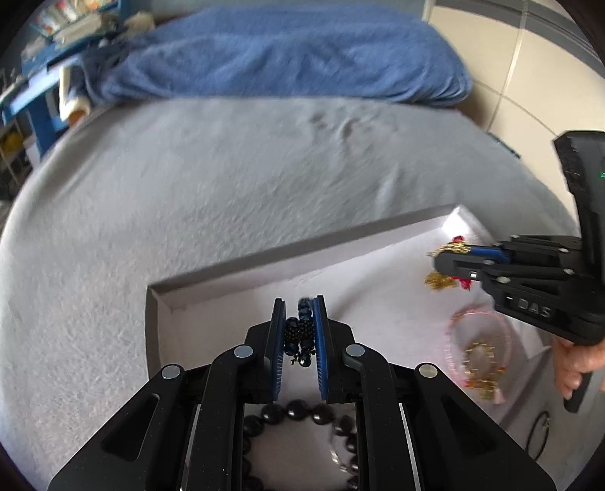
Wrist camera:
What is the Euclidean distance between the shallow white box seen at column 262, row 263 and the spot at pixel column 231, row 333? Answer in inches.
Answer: 2 inches
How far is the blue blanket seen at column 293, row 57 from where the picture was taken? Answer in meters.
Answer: 0.51 meters
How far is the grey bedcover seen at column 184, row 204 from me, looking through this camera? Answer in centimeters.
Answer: 23 centimeters
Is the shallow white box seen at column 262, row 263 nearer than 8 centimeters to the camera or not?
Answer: no
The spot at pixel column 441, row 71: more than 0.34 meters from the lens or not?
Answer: yes
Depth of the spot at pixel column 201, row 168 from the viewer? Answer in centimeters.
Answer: 27 centimeters
